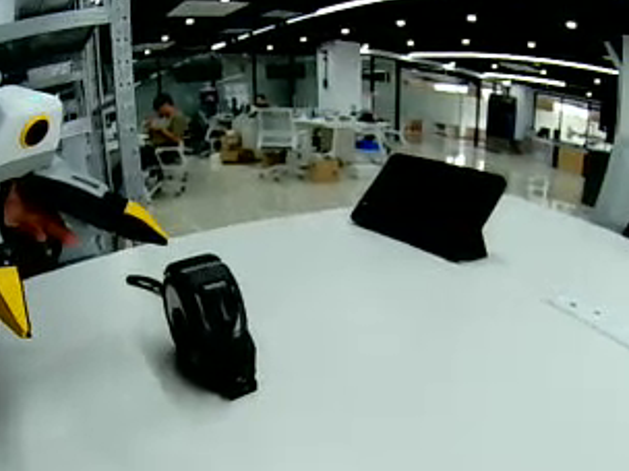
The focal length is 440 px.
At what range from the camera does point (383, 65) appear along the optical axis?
5.475 m

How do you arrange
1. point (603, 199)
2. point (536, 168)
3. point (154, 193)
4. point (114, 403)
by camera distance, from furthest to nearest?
point (536, 168)
point (154, 193)
point (603, 199)
point (114, 403)

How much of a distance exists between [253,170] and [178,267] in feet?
14.355

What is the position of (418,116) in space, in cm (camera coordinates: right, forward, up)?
(132.9, 543.0, 158.3)

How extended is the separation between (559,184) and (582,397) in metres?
5.106

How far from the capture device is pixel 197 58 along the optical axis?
5.307m

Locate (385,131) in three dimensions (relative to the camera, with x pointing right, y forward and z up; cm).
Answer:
(83.5, 505.6, 126.1)

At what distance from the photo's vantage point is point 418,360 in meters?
0.343

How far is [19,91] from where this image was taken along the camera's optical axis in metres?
0.255

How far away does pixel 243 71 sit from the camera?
5459mm

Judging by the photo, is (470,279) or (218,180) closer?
(470,279)

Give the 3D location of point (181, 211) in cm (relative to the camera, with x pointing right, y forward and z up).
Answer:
(-99.2, 321.2, 20.7)

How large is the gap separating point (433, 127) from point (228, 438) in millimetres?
5614

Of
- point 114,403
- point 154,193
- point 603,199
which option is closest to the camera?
point 114,403

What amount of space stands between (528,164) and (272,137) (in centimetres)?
308.8

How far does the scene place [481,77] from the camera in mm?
5449

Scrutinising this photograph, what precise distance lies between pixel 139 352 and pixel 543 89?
6.250 m

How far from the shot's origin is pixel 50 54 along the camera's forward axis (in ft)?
3.590

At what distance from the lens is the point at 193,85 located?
533.3 cm

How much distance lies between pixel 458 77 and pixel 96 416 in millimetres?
6109

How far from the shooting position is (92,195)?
30.4 cm

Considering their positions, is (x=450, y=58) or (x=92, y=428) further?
(x=450, y=58)

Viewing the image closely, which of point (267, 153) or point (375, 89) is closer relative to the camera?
point (267, 153)
